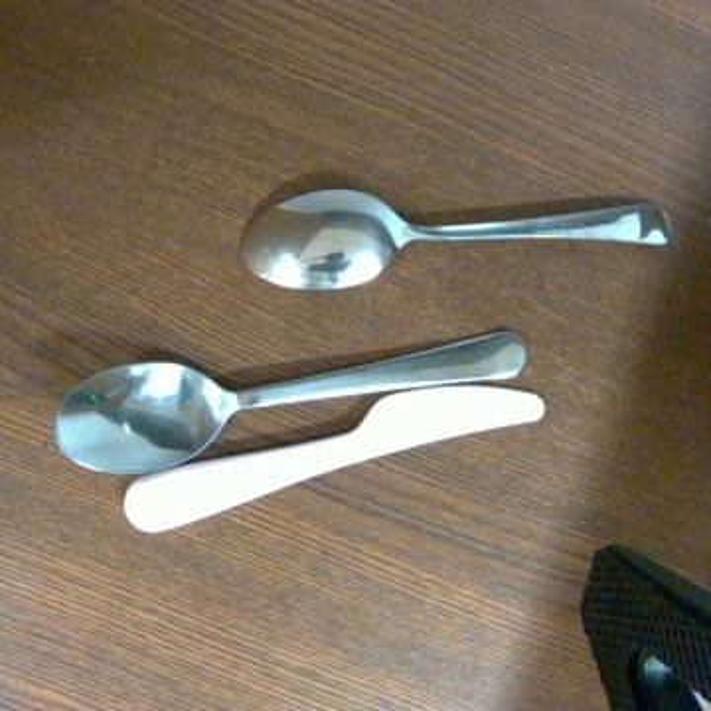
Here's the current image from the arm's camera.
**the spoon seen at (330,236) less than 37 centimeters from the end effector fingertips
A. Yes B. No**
A.

